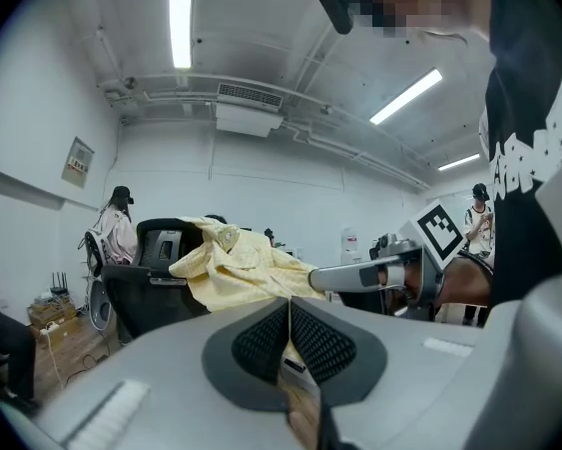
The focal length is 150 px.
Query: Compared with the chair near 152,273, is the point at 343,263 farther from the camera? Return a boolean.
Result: true
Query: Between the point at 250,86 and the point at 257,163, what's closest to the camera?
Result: the point at 250,86
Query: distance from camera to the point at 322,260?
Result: about 2.71 m
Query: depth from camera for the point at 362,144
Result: about 2.94 m
